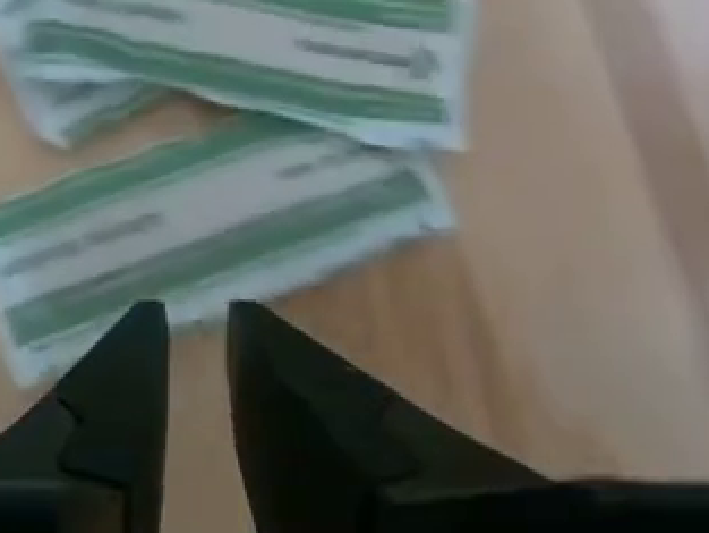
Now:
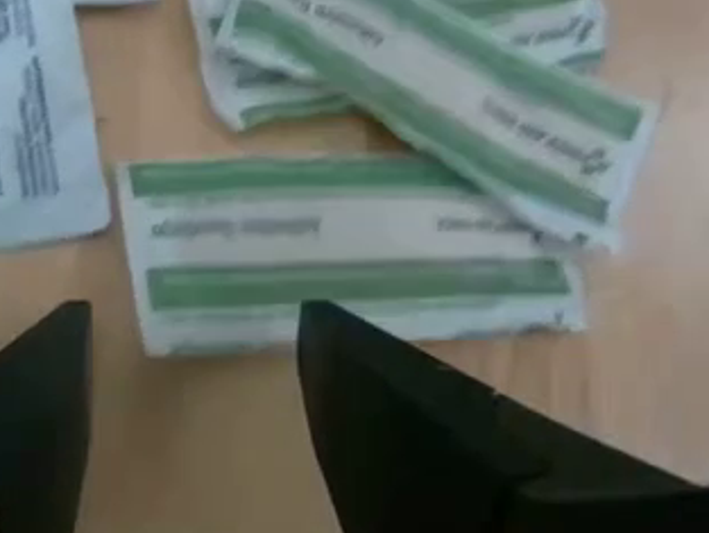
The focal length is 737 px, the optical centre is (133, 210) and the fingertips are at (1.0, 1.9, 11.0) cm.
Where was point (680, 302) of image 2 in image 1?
[542, 168]
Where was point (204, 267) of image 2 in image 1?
[59, 290]
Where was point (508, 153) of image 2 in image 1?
[333, 83]
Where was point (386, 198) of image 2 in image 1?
[221, 167]
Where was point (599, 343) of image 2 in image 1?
[471, 237]
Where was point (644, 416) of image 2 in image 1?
[534, 302]
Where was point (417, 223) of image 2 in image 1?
[258, 180]
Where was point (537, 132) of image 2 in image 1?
[357, 54]
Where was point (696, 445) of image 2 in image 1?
[596, 319]
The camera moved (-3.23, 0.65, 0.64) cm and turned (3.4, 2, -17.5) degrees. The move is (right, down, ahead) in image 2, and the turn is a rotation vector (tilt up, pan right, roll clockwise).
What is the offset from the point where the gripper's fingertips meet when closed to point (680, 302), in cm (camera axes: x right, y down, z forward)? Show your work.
Same point in image 1: (542, 168)
Lens distortion: small
Corrected for the turn = (542, 168) rotated by (-3.4, -2, 17.5) degrees = (498, 331)
Disparity in x = 498 - 680 = -182 px
Pixels from centre = 498 - 133 = 365 px
Depth = (focal length × move right - pixels from centre × move ahead) / disparity = (737 × (-3.23) - 365 × 0.64) / (-182) = (-2380.51 - 233.6) / (-182) = -2614.11 / (-182) = 14.4 cm
Right of the camera ≈ 10.9 cm
Down from the camera ≈ 1.8 cm
Offset = (right, down, depth) - fingertips = (10.9, 1.8, 14.4) - (1.0, 1.9, 11.0) = (9.9, -0.1, 3.4) cm
Between the fingers? no
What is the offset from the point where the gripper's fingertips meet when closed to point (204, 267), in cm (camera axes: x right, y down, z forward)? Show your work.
Same point in image 1: (59, 290)
Lens distortion: small
Corrected for the turn = (59, 290) rotated by (-3.4, -2, 17.5) degrees = (5, 304)
Disparity in x = 5 - 204 = -199 px
Pixels from centre = 5 - 133 = -128 px
Depth = (focal length × move right - pixels from centre × move ahead) / disparity = (737 × (-3.23) - (-128) × 0.64) / (-199) = (-2380.51 - (-81.92)) / (-199) = -2298.59 / (-199) = 11.6 cm
Right of the camera = (x - centre x) × depth / focal length = (204 - 133) × 11.6 / 737 = 1.1 cm
Down from the camera = (y - centre y) × depth / focal length = (267 - 210) × 11.6 / 737 = 0.9 cm
Offset = (right, down, depth) - fingertips = (1.1, 0.9, 11.6) - (1.0, 1.9, 11.0) = (0.1, -1.0, 0.6) cm
Between the fingers? maybe
